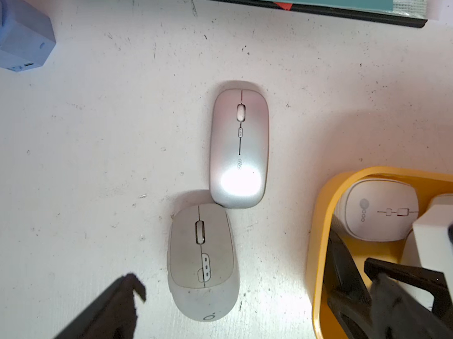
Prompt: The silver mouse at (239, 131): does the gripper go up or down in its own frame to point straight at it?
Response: down

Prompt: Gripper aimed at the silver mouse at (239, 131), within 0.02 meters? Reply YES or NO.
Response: NO

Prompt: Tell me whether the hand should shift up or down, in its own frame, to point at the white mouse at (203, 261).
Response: down

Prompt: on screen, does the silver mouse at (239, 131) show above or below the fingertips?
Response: above

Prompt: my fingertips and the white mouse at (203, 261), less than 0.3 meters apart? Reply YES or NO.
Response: YES

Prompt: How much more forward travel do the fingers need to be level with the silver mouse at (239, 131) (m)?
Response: 0.177 meters

